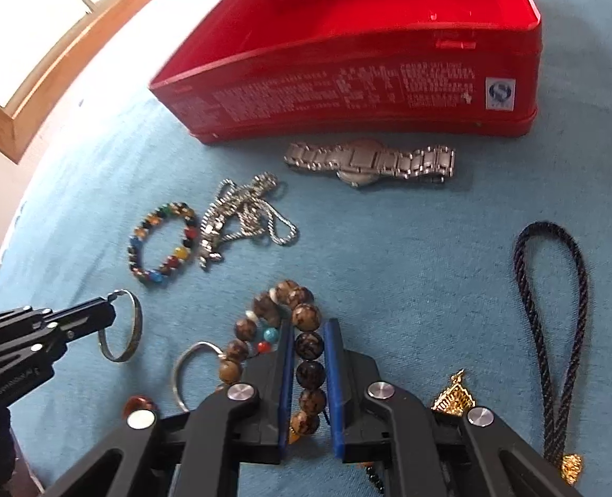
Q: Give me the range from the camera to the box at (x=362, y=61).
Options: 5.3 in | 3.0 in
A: 5.3 in
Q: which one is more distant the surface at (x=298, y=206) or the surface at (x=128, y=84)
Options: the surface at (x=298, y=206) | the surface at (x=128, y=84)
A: the surface at (x=128, y=84)
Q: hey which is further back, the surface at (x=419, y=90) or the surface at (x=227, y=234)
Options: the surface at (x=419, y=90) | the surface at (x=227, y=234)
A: the surface at (x=227, y=234)
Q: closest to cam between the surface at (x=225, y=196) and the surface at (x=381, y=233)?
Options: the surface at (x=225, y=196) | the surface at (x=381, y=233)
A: the surface at (x=381, y=233)
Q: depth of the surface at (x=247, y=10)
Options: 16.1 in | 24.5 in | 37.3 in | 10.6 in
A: 10.6 in
